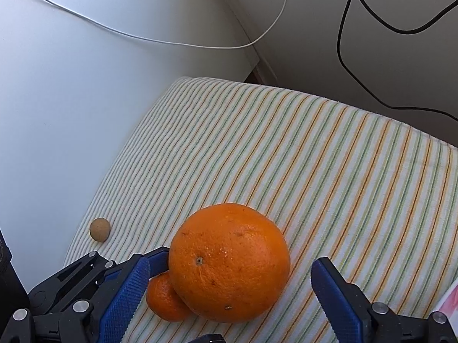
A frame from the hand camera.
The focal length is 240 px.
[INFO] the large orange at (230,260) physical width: 6.6 cm
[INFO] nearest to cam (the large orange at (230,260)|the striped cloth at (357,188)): The large orange
